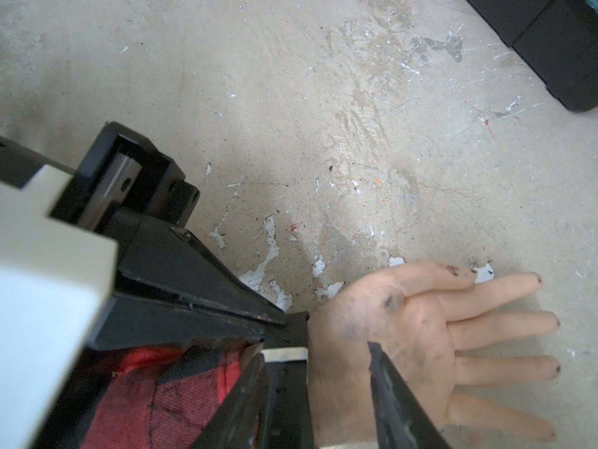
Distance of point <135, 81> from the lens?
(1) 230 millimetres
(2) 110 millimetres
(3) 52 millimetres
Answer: 1
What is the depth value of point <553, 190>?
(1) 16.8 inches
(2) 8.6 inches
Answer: 2
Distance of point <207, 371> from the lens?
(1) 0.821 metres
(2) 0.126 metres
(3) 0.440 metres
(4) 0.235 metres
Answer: 2
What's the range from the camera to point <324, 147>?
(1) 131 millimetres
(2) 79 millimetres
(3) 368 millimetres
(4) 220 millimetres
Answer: 4
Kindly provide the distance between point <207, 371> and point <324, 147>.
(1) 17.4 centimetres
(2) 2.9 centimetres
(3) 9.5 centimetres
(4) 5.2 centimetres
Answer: 1
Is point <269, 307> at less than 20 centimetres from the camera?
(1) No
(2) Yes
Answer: 2
